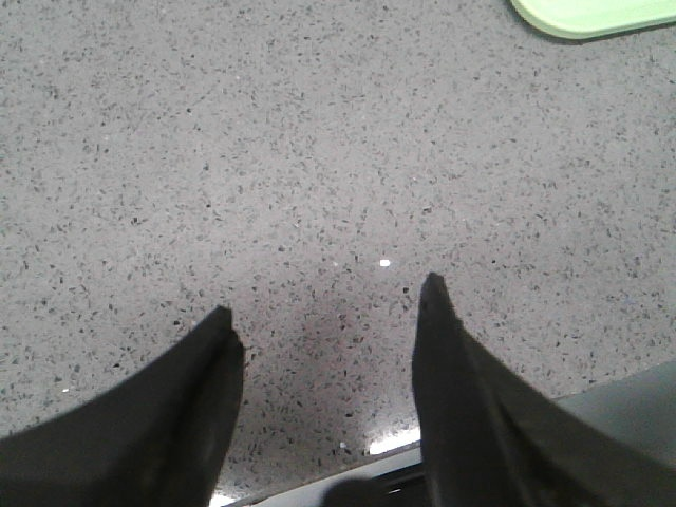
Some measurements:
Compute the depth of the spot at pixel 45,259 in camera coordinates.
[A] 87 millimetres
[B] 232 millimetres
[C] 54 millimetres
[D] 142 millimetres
B

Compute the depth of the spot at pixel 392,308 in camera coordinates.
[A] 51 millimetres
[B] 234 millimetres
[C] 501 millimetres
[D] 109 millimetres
B

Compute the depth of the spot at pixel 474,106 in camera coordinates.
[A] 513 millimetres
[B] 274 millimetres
B

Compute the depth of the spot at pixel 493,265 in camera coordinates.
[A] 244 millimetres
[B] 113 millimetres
A

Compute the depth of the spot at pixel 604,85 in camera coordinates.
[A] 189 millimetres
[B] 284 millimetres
B

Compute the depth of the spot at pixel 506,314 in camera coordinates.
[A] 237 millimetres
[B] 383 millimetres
A

